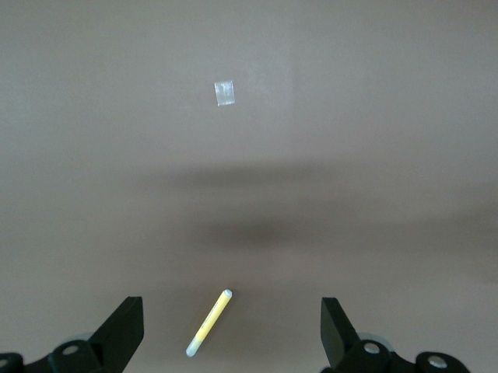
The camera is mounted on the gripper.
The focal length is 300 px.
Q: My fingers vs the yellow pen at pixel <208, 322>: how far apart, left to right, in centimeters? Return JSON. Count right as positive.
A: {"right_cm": -5.8}
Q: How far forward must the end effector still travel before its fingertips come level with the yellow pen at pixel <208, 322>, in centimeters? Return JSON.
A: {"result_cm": 29.3}
